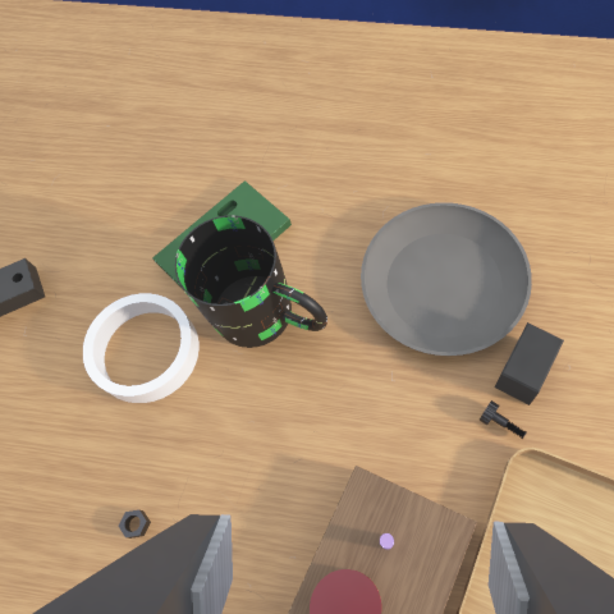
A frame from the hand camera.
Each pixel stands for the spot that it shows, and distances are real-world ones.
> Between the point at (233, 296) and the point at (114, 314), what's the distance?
approximately 0.103m
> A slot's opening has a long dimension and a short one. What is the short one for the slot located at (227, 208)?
approximately 0.010m
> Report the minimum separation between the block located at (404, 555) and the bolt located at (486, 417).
approximately 0.075m
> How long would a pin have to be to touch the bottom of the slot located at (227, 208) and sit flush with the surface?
approximately 0.010m
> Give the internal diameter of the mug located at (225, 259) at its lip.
approximately 0.074m
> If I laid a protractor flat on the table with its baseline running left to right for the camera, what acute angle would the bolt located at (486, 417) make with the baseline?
approximately 37 deg
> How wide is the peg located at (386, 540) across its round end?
approximately 0.010m
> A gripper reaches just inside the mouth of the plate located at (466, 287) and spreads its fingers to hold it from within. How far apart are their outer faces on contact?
approximately 0.143m
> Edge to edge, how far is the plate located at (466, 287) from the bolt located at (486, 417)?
approximately 0.042m
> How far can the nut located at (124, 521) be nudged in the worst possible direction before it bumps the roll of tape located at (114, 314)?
approximately 0.089m
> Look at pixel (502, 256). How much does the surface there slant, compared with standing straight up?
approximately 58 deg
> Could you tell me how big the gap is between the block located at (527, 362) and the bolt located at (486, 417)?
approximately 0.014m
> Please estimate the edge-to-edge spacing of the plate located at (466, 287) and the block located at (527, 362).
approximately 0.007m
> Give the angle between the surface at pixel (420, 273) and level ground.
approximately 0 deg
